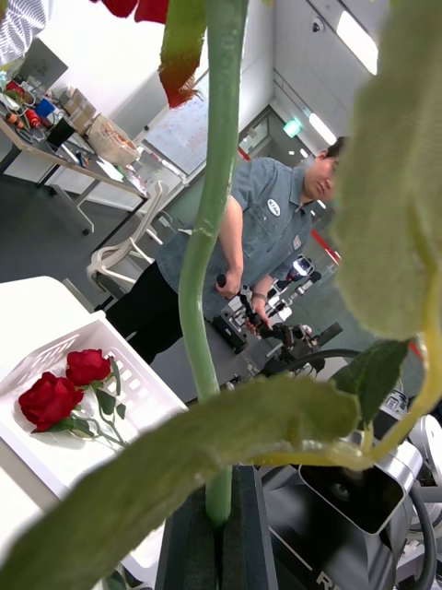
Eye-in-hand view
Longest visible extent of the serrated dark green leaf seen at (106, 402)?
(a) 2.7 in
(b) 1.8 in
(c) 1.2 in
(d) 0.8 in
b
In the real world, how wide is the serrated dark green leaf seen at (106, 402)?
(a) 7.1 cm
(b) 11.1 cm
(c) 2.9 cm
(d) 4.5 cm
c
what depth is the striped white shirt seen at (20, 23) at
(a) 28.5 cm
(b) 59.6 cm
b
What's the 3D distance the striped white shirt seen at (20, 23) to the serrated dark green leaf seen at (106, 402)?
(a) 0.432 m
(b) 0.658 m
b
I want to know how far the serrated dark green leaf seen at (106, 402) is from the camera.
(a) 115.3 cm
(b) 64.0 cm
b
